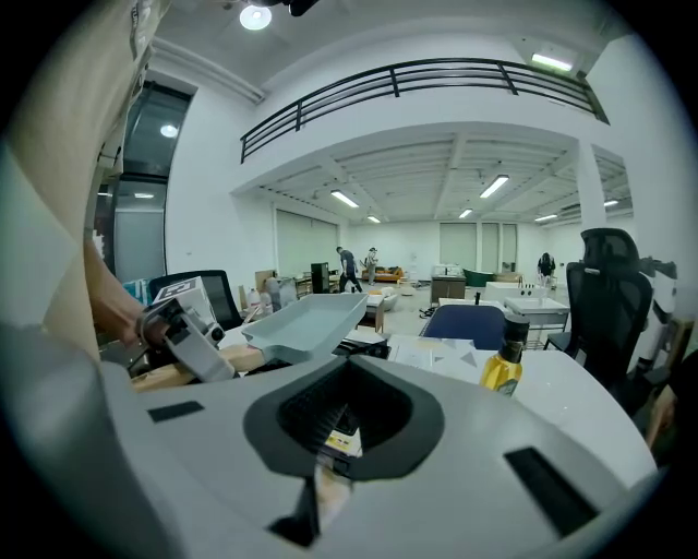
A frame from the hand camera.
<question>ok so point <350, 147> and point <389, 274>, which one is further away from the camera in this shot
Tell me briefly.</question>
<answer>Point <389, 274> is further.</answer>
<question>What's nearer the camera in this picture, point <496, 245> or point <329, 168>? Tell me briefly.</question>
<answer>Point <329, 168> sits closer.</answer>
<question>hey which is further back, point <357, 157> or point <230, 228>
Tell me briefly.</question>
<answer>Point <230, 228> is further away.</answer>
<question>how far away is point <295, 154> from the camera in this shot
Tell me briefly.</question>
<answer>Somewhere near 1.4 metres.</answer>
